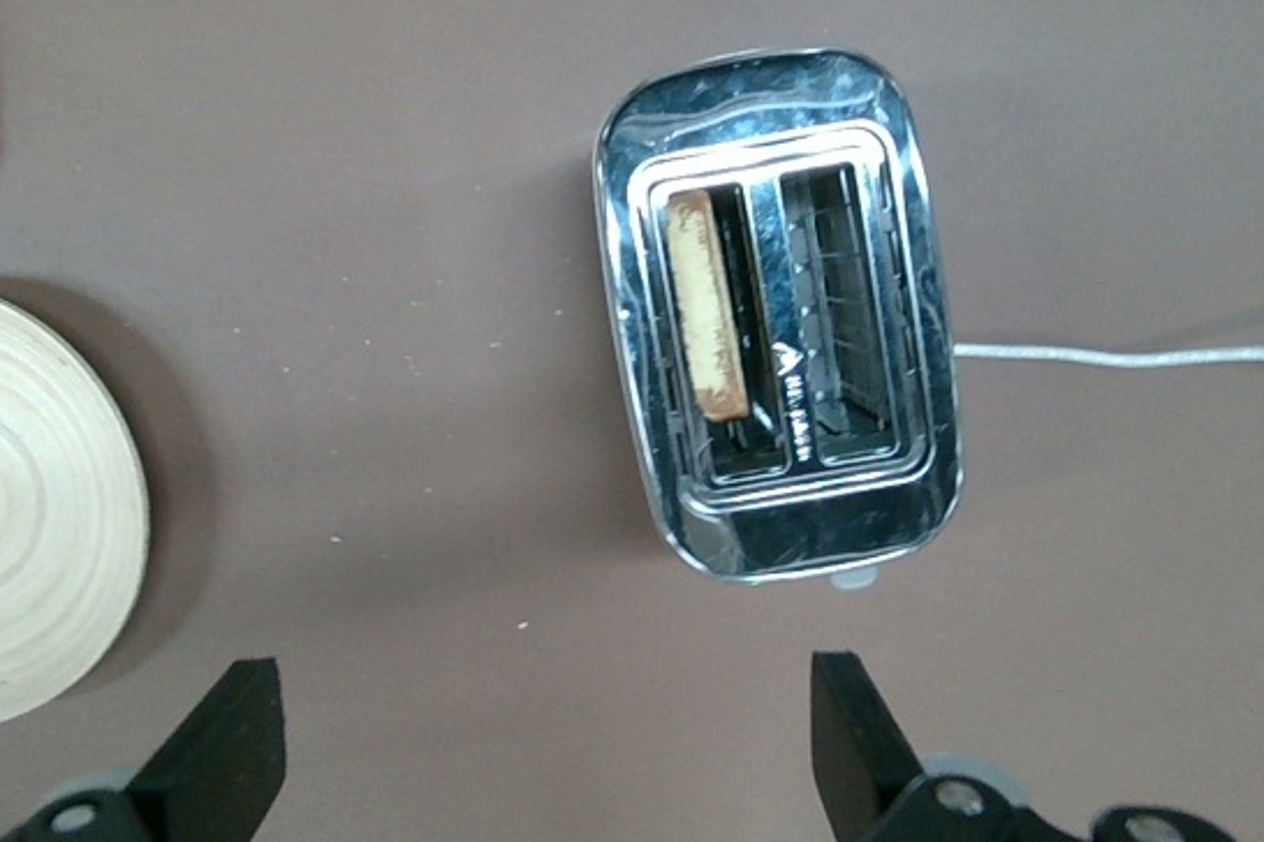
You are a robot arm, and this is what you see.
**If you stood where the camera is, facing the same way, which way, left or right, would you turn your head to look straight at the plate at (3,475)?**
Left.

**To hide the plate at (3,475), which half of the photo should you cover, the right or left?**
Left.

